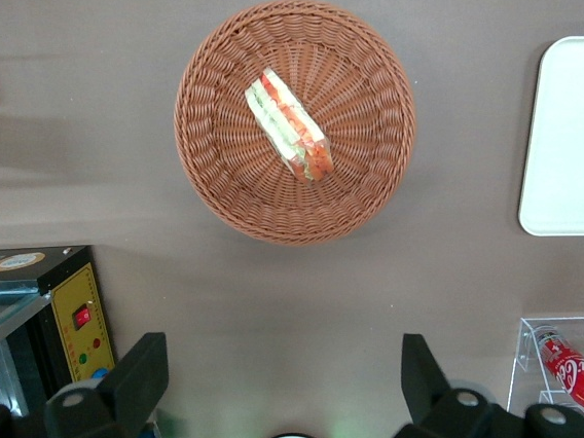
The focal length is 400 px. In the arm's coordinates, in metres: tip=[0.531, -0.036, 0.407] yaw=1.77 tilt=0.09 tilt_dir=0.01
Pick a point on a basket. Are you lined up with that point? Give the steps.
Basket: pixel (348, 78)
Where the gripper would land: (311, 176)
Error right in the picture ≈ 0.048 m
Error up in the picture ≈ 0.129 m
Picture right, in the arm's axes = (cos(yaw), sin(yaw)) = (cos(1.77), sin(1.77)) = (-0.198, 0.980)
Picture up, in the arm's axes = (-sin(yaw), cos(yaw)) = (-0.980, -0.198)
Move = error right × picture right + error up × picture up = 0.048 × (-0.198, 0.980) + 0.129 × (-0.980, -0.198) = (-0.136, 0.021) m
Goal = tip + move = (0.531, -0.036) + (-0.136, 0.021) = (0.395, -0.015) m
Distance to move = √((-0.136)² + 0.021²) = 0.138 m
Lined up (within 0.02 m)? 0.138 ≥ 0.02, so no
